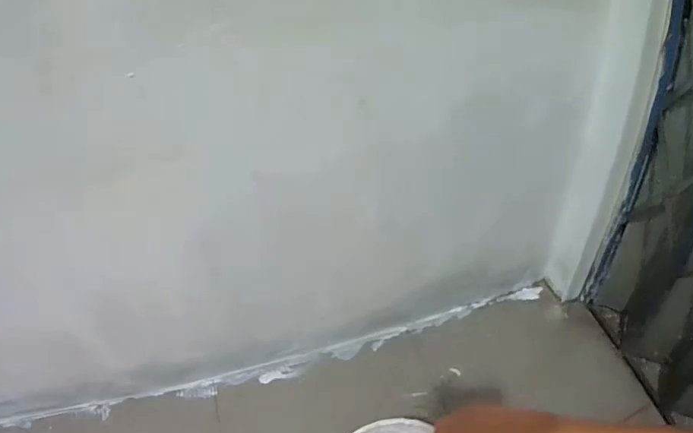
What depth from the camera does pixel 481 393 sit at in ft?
2.627

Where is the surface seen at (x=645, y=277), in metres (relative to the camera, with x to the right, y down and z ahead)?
(0.613, 0.108, 0.810)

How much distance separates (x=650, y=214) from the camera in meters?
0.754

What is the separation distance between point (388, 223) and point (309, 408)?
0.357 m

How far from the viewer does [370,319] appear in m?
0.887

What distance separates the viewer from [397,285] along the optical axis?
2.789 ft

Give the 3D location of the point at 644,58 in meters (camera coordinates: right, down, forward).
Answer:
(0.466, -0.260, 0.599)

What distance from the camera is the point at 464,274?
35.08 inches

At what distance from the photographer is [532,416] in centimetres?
33.5

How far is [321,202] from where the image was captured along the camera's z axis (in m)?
0.687

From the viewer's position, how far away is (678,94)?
2.040ft

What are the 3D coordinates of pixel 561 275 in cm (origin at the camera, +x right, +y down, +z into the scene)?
(46.4, 11.8, 93.2)

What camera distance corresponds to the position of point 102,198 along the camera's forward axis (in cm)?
55.8

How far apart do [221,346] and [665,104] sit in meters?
0.889
